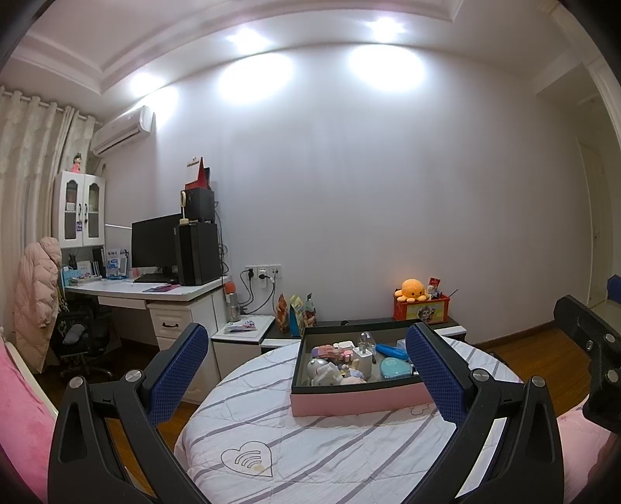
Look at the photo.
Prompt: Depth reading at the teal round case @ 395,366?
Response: 0.36 meters

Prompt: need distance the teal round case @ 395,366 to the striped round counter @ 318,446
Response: 0.19 meters

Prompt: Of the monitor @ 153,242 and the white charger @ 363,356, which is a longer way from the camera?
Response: the monitor

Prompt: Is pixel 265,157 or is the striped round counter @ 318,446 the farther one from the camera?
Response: pixel 265,157

